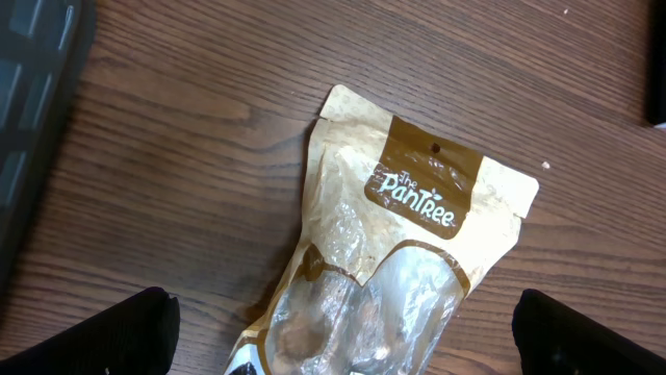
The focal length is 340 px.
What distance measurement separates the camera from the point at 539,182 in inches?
10.00

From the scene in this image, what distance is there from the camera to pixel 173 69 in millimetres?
200

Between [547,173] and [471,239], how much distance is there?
3.56 inches

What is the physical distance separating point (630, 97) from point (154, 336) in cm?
34.4

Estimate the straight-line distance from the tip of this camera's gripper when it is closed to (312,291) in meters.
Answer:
0.107

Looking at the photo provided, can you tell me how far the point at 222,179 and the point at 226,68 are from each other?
0.224 ft

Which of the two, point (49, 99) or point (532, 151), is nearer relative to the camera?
point (49, 99)

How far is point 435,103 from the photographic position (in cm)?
23.2

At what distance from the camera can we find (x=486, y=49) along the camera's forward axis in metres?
0.234

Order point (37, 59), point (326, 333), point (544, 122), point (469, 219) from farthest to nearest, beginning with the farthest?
1. point (544, 122)
2. point (469, 219)
3. point (326, 333)
4. point (37, 59)

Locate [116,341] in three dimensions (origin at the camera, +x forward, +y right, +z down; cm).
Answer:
(7.2, -4.7, 3.3)

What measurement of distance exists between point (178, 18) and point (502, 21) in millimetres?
213

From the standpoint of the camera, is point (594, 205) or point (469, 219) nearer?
point (469, 219)

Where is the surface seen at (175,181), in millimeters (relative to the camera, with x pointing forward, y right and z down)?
(207, -98, -4)

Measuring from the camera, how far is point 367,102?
0.727 feet

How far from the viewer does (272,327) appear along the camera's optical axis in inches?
8.06

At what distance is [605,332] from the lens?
0.068m

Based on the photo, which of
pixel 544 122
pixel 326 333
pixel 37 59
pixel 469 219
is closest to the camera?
pixel 37 59

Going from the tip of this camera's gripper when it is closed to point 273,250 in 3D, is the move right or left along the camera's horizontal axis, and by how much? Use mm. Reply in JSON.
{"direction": "left", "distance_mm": 39}

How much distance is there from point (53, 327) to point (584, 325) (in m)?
0.266

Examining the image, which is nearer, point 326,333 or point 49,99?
point 49,99

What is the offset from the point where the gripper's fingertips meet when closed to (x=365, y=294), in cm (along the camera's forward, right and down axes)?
(10.7, 2.0, 2.9)

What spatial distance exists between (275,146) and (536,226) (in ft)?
0.673

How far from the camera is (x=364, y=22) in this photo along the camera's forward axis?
21.7 cm

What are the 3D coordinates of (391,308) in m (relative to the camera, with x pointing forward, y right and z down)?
(0.211, 0.036, 0.075)

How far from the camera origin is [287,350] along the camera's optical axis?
0.204m

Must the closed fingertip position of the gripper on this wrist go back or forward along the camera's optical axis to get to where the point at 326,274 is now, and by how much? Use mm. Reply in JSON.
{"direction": "forward", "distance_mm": 98}
